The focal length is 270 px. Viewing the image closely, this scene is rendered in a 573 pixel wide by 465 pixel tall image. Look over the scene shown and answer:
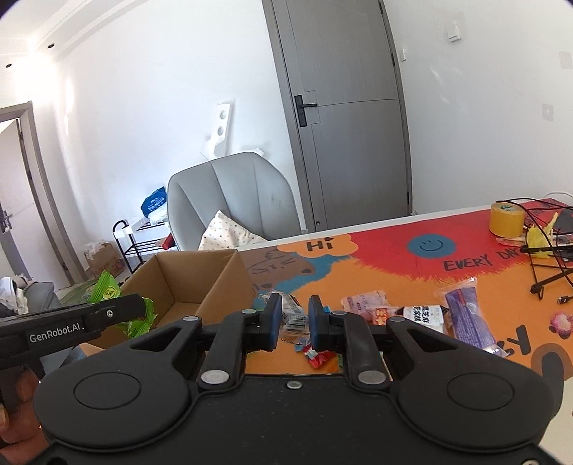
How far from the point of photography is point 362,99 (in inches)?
65.71

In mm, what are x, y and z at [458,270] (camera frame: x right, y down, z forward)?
(262, 54, 367)

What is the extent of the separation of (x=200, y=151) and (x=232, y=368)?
201.9 centimetres

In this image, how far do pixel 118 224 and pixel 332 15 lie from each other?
241.3cm

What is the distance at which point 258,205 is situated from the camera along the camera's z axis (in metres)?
1.002

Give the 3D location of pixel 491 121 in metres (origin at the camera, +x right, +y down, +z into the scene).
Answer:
(0.793, -0.461, 0.785)

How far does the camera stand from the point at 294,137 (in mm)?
1798

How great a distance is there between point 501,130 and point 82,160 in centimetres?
299.7

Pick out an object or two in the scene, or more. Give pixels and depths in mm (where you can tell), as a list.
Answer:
- tape roll [507, 218]: 390 mm
- small clear snack packet [293, 315]
- box [201, 283]: 390 mm

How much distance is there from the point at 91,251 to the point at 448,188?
291.0 cm

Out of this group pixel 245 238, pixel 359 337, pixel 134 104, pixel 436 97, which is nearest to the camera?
pixel 359 337

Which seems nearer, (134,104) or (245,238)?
(245,238)

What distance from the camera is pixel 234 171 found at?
97.3 cm

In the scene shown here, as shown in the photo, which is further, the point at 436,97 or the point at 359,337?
the point at 436,97

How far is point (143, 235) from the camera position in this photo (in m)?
2.085

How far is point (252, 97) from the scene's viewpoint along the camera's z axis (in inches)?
66.07

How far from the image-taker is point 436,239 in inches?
18.14

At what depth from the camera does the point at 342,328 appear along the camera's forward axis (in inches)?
3.69
